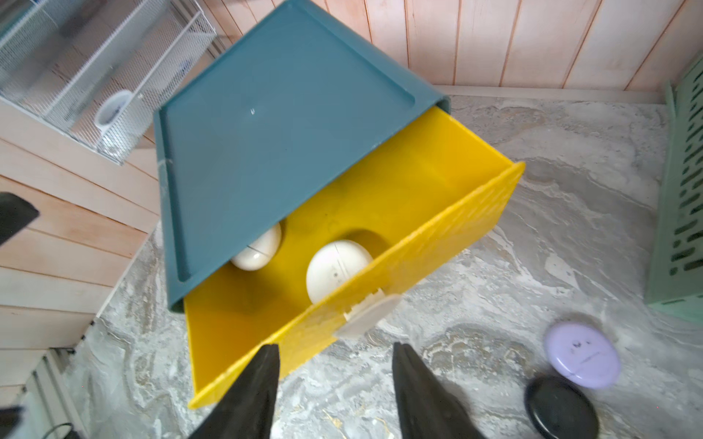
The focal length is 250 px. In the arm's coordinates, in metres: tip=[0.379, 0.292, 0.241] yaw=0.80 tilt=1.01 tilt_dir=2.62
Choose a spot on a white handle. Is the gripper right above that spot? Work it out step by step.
White handle: at (367, 317)
Where the gripper would land: (411, 358)
Gap right in the image ≈ 0.001 m
Gap up in the image ≈ 0.019 m
Image right, in the arm's axes = (cos(yaw), sin(yaw)) = (cos(0.80), sin(0.80)) = (0.697, 0.717)
Image up, in the arm's axes = (-sin(yaw), cos(yaw)) = (-0.717, 0.697)
Move = gap right × image right + gap up × image up = 0.001 × (0.697, 0.717) + 0.019 × (-0.717, 0.697) = (-0.013, 0.014) m
Goal = tip + move = (0.379, 0.292) + (-0.013, 0.014) = (0.366, 0.306) m
Length of the move = √((-0.013)² + 0.014²) = 0.019 m
Lined up (within 0.02 m)? 0.019 < 0.02, so yes
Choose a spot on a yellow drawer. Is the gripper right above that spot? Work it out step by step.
Yellow drawer: at (456, 227)
Where the gripper would land: (411, 358)
Gap right in the image ≈ 0.053 m
Gap up in the image ≈ 0.053 m
Image right, in the arm's axes = (cos(yaw), sin(yaw)) = (cos(0.80), sin(0.80)) = (0.697, 0.717)
Image up, in the arm's axes = (-sin(yaw), cos(yaw)) = (-0.717, 0.697)
Move = gap right × image right + gap up × image up = 0.053 × (0.697, 0.717) + 0.053 × (-0.717, 0.697) = (-0.001, 0.075) m
Goal = tip + move = (0.379, 0.292) + (-0.001, 0.075) = (0.378, 0.367) m
Length of the move = √((-0.001)² + 0.075²) = 0.075 m
Lined up (within 0.02 m)? 0.075 ≥ 0.02, so no
